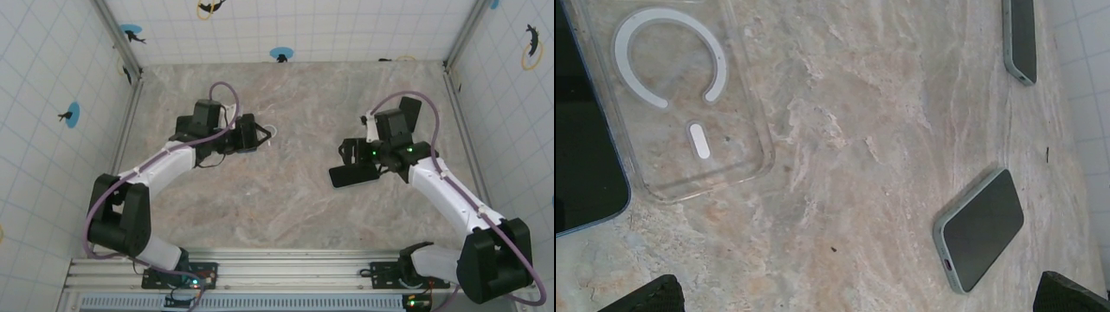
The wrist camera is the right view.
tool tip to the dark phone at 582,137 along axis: 3 in
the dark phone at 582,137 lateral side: left
